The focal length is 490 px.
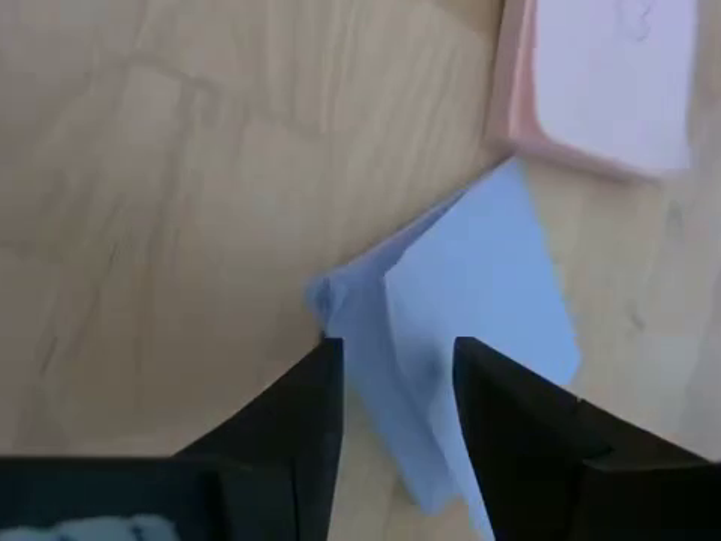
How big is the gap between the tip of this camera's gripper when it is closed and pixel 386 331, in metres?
0.009

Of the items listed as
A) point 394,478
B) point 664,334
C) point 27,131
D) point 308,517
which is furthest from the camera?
point 664,334

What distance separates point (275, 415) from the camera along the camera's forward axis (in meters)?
0.068

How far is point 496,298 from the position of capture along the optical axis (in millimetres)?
138

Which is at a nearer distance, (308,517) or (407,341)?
(308,517)

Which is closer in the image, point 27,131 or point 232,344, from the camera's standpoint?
point 27,131

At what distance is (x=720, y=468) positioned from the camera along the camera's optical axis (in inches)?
1.53

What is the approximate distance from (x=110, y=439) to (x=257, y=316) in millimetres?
40

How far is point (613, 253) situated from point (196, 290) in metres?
0.144

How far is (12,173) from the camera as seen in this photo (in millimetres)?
88

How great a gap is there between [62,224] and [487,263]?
10.2 centimetres

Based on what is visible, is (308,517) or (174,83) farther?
(174,83)

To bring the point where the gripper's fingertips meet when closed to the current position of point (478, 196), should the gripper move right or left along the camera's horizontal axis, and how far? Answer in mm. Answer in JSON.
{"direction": "right", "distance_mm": 24}

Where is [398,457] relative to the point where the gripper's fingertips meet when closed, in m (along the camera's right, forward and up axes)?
(0.002, 0.024, -0.032)

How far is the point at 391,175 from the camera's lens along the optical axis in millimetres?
127

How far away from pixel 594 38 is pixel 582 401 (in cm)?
11.5

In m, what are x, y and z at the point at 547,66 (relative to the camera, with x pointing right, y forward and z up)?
(0.050, 0.132, 0.055)

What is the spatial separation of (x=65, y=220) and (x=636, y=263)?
0.600 feet

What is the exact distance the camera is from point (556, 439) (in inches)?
2.49

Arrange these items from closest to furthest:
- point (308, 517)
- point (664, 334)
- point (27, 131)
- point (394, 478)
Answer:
point (308, 517) < point (27, 131) < point (394, 478) < point (664, 334)

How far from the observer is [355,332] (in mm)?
118

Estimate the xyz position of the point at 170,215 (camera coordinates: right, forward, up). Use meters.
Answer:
(-0.040, 0.102, 0.012)

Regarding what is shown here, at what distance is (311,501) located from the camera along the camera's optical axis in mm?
69

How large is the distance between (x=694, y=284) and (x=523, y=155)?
0.114m

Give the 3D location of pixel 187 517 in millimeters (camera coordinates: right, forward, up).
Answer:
(-13, 36, -18)

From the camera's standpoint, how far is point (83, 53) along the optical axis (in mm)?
91

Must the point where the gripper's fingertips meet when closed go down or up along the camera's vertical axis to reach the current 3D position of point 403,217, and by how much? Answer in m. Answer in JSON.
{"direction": "up", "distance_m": 0.033}
